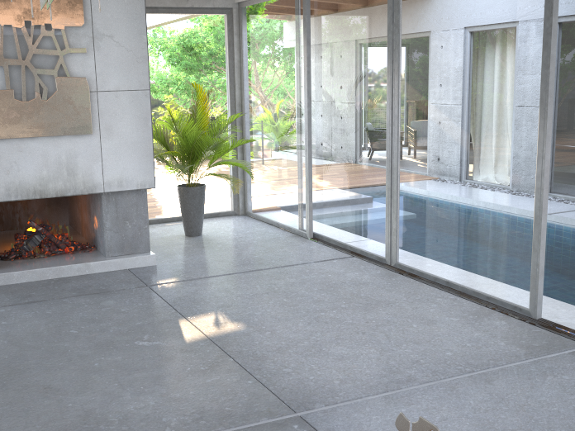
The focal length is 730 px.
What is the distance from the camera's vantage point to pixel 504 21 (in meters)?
5.44

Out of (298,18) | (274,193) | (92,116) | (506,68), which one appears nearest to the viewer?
(506,68)

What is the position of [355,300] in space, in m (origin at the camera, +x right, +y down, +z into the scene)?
(0.55, 0.69, 5.95)

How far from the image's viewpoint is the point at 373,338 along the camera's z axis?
5.07 m

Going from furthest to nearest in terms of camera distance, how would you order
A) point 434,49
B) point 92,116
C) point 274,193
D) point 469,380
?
point 274,193 > point 92,116 > point 434,49 > point 469,380

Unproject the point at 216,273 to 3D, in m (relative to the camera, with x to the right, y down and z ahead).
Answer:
(-0.67, 0.55, 6.85)

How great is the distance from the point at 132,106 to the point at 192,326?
2.49 metres

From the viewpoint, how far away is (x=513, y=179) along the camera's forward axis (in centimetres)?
550

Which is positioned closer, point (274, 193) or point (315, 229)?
point (315, 229)

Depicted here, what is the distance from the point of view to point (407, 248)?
6.77 metres

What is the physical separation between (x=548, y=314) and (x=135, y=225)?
12.7 feet

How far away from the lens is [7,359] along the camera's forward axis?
4.76m

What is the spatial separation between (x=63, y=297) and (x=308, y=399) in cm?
291

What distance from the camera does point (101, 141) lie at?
6.78 metres

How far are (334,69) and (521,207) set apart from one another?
113 inches

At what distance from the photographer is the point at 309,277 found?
666 centimetres

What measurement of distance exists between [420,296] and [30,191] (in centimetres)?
358

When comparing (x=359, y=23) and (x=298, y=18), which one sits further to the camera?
(x=298, y=18)

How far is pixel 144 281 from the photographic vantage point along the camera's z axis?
6634 mm

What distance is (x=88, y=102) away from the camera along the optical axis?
664 centimetres

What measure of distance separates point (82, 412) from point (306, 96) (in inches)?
192

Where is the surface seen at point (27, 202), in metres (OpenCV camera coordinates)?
(-3.08, -0.15, 8.55)
